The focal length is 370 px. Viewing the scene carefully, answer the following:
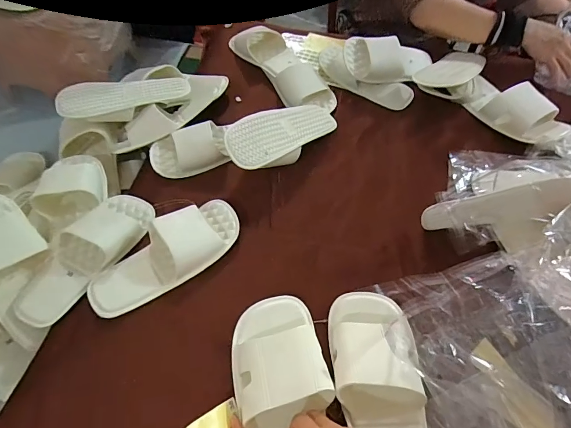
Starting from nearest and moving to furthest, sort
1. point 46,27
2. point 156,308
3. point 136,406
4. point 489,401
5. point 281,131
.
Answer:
point 489,401, point 136,406, point 156,308, point 281,131, point 46,27

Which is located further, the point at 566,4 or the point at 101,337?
the point at 566,4

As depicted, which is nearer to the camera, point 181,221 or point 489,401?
point 489,401

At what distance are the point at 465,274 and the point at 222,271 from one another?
35.9 centimetres

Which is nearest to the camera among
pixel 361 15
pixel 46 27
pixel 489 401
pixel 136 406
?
pixel 489 401

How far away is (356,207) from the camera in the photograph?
0.635 meters

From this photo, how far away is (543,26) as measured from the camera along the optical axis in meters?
0.729

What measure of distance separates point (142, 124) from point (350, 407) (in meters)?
0.575

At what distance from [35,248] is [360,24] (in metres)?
0.963

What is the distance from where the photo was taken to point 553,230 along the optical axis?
17.59 inches

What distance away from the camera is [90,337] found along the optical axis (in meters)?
0.517

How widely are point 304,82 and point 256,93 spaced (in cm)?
10.5

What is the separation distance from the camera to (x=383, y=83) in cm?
74.8

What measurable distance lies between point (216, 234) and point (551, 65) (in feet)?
2.550

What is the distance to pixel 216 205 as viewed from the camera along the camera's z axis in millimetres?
617

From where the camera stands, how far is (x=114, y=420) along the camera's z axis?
1.593ft

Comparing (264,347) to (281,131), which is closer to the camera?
(264,347)

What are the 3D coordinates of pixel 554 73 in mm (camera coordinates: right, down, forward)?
(576, -302, 748)

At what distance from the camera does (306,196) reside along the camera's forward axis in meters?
0.639

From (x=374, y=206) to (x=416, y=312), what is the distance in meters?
0.203

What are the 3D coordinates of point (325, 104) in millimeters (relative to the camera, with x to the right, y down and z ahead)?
(83, -224, 741)

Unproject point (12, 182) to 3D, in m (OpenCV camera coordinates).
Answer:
(-0.535, -0.061, 0.758)

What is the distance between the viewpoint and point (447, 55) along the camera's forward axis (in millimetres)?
802
